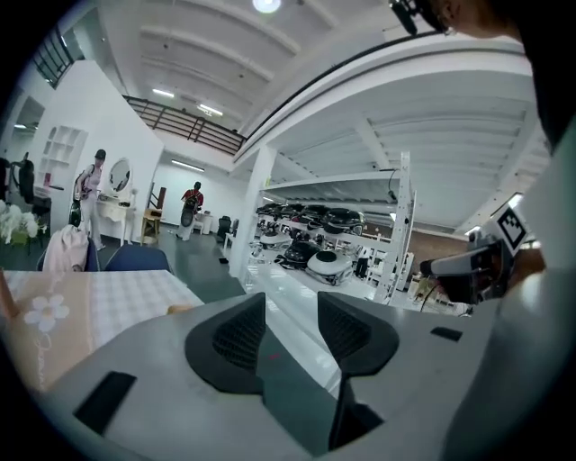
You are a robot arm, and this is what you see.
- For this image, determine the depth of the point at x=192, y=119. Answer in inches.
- In this image, the depth of the point at x=192, y=119 is roughly 116.8 inches.
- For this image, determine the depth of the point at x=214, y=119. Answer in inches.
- In this image, the depth of the point at x=214, y=119 is roughly 201.8 inches.
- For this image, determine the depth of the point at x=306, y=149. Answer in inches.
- In this image, the depth of the point at x=306, y=149 is roughly 94.8 inches.
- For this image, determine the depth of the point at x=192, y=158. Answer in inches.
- In this image, the depth of the point at x=192, y=158 is roughly 129.1 inches.
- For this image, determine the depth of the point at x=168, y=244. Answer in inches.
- In this image, the depth of the point at x=168, y=244 is roughly 99.4 inches.
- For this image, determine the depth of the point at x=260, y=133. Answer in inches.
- In this image, the depth of the point at x=260, y=133 is roughly 87.1 inches.
